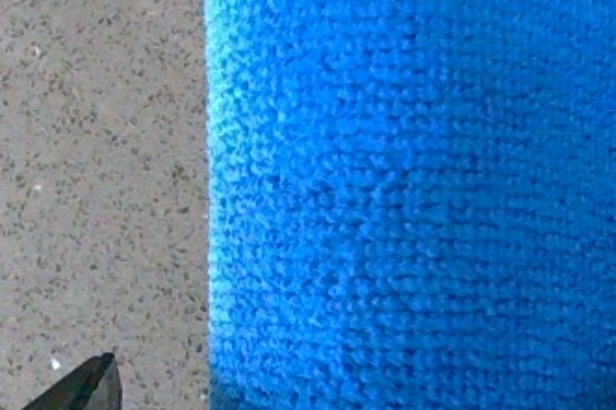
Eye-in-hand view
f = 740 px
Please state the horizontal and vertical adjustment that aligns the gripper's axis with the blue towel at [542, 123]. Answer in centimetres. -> Right: 1.6 centimetres; up: 3.5 centimetres.
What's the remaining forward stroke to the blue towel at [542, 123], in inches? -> 0.4 inches.
